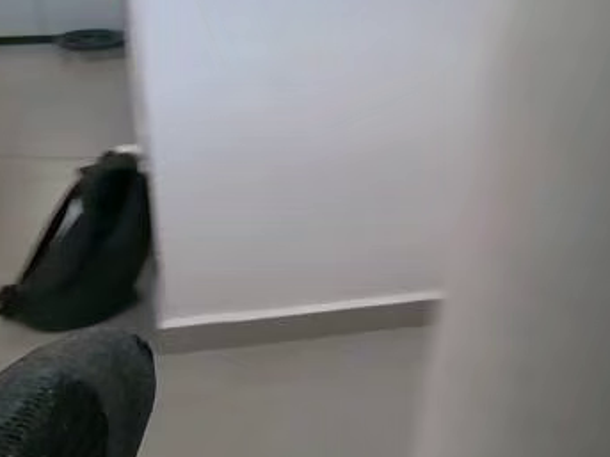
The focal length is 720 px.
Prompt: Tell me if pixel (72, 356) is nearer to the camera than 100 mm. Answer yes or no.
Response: yes

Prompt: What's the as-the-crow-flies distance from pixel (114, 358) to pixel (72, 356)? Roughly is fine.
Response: around 6 mm

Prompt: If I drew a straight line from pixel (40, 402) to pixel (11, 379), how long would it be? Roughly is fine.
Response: around 7 mm

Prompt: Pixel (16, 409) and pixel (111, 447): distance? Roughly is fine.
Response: around 14 mm

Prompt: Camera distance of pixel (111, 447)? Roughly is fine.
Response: around 81 mm

